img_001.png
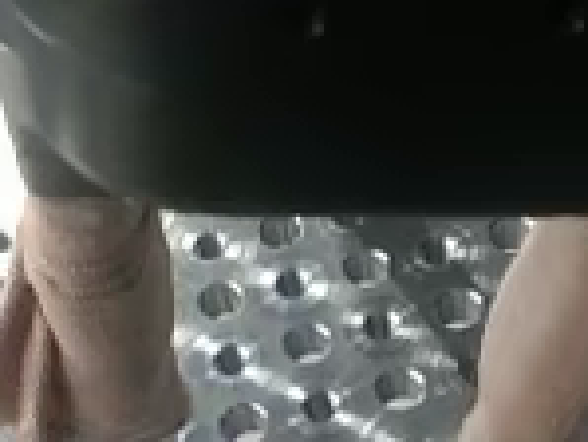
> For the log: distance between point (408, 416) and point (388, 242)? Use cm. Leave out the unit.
3.9
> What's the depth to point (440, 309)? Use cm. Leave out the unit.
21.8
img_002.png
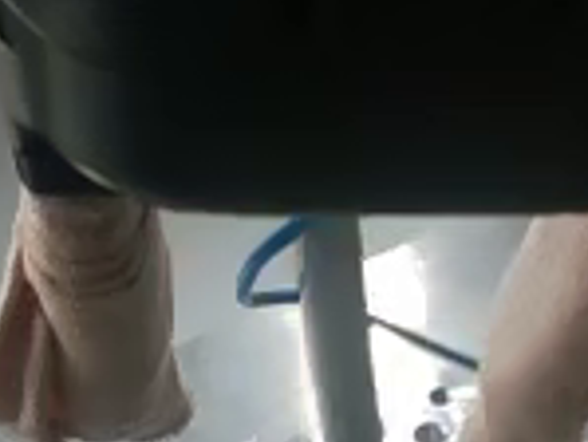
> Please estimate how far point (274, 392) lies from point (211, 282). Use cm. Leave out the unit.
116.8
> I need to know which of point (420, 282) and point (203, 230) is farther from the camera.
point (203, 230)
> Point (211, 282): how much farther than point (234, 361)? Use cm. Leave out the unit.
115.1
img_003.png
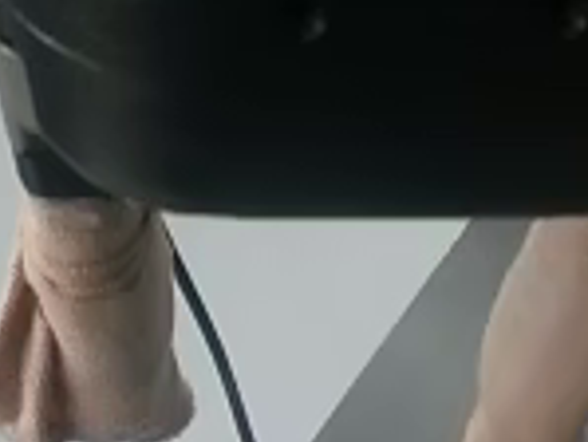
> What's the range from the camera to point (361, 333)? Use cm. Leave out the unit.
113.2
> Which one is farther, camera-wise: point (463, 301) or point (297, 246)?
point (297, 246)
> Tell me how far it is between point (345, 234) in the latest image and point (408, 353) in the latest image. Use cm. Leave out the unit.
82.3
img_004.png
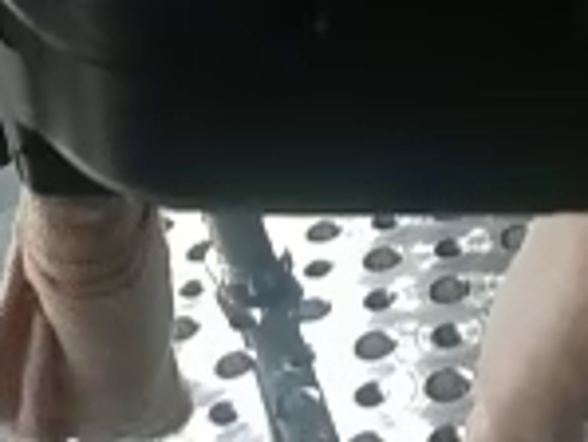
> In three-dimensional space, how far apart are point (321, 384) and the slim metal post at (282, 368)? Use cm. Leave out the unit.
1.0
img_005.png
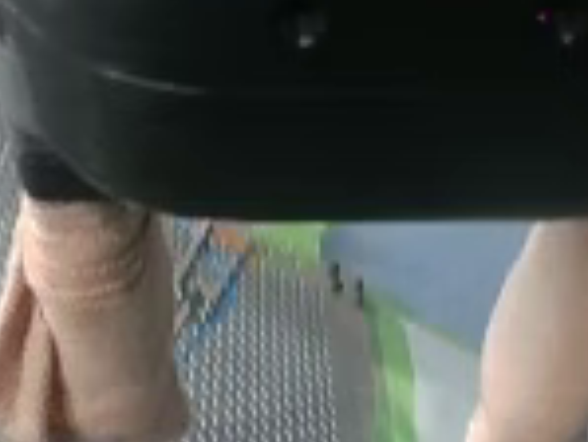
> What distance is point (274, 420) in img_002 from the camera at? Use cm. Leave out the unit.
31.2
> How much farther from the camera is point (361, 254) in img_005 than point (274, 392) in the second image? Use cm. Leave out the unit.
87.6
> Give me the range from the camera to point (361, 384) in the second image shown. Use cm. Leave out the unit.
21.2
